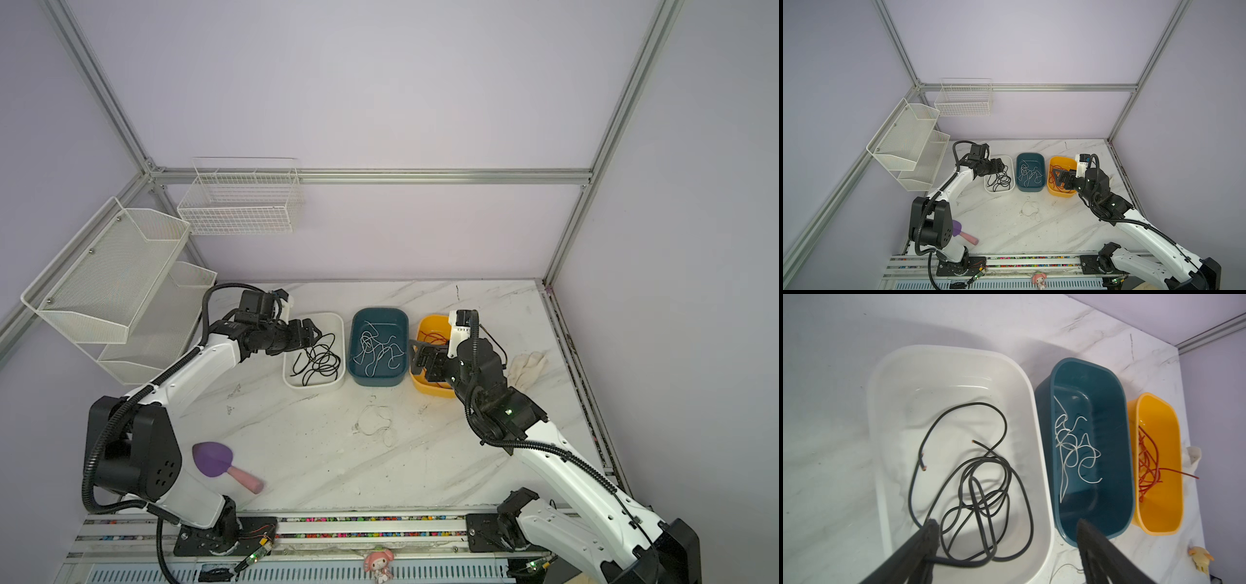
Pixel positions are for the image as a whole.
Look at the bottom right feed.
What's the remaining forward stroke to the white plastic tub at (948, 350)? 12.3 centimeters more.
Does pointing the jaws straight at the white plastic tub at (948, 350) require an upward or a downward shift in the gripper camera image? Up, as the camera sees it.
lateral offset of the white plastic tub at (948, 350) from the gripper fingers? Approximately 6.0 centimeters to the left.
